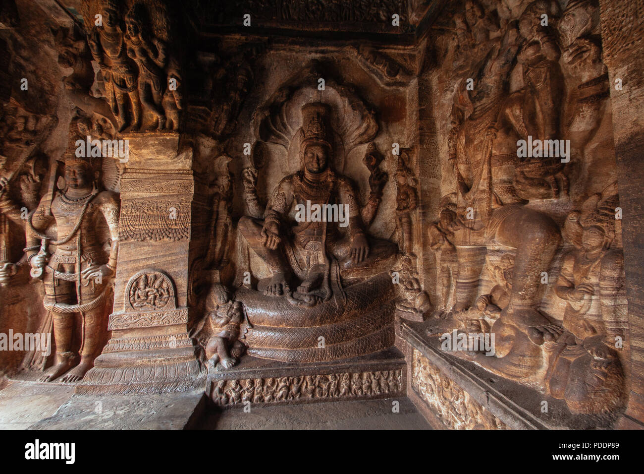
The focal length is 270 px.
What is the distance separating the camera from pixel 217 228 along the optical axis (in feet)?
13.0

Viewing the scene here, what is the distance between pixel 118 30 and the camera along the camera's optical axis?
293 cm

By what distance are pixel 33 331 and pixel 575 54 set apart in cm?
683

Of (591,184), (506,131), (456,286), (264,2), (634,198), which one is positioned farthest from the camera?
(264,2)

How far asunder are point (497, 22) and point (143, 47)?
3.86 m

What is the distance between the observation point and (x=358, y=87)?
4.43 meters

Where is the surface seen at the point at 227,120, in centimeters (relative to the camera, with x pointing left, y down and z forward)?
(134, -165, 387)

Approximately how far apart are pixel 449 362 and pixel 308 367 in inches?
62.9

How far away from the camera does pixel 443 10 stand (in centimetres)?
354

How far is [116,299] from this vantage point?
3381 mm

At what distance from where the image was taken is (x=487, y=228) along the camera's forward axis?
9.21 ft

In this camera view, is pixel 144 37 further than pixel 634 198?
Yes

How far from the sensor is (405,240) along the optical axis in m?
4.09

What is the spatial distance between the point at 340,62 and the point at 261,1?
1.46m

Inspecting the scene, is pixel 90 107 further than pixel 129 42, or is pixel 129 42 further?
pixel 90 107

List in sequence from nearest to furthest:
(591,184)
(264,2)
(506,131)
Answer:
(591,184) → (506,131) → (264,2)

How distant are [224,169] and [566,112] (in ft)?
12.7

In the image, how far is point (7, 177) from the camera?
3682 millimetres

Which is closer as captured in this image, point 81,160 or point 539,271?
point 539,271

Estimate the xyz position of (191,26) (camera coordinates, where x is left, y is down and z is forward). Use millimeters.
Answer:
(1820, -2950, 3820)

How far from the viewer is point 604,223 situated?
1.95m

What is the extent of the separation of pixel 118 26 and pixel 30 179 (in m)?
2.51

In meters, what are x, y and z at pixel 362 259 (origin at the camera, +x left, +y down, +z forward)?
(-0.58, 0.33, 3.94)
